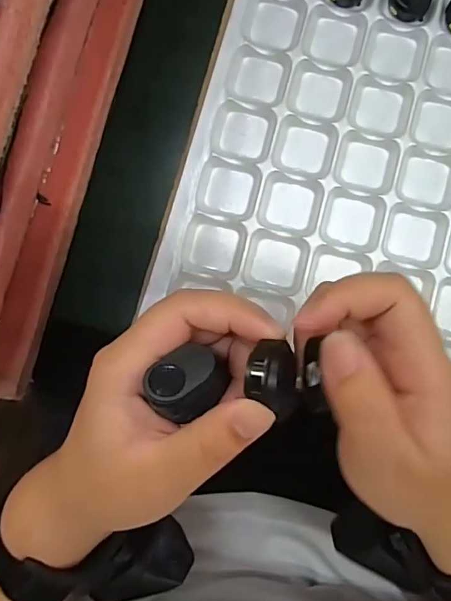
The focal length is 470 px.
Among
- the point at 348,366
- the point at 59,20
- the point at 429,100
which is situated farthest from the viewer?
the point at 429,100

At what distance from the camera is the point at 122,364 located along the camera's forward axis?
0.651 feet

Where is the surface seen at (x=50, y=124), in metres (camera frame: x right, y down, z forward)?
(-0.096, -0.100, 0.267)

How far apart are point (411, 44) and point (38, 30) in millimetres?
247

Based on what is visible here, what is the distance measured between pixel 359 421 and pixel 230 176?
0.219 m

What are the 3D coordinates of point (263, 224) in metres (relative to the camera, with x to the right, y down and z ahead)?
(0.028, -0.056, 0.328)

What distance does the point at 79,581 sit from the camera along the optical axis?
10.78 inches

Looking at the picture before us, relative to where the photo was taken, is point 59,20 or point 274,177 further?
point 274,177

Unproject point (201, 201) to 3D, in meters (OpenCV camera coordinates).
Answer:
(-0.015, -0.073, 0.335)

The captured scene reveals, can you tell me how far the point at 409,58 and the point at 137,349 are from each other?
0.935 ft

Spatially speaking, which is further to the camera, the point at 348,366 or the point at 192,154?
the point at 192,154

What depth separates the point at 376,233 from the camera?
1.046ft

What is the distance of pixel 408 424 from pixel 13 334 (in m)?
0.265

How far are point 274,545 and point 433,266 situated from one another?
0.226 meters

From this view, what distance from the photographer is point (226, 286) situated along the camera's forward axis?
0.329m

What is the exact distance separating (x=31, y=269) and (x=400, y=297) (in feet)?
0.817

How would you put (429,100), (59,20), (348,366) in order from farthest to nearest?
(429,100) → (59,20) → (348,366)

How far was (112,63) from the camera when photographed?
326mm

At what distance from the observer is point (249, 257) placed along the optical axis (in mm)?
331

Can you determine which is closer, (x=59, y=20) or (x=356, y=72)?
(x=59, y=20)

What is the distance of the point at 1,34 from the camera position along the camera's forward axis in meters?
0.212

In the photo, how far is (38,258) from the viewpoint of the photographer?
1.077 ft

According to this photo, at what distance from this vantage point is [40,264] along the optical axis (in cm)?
33.1
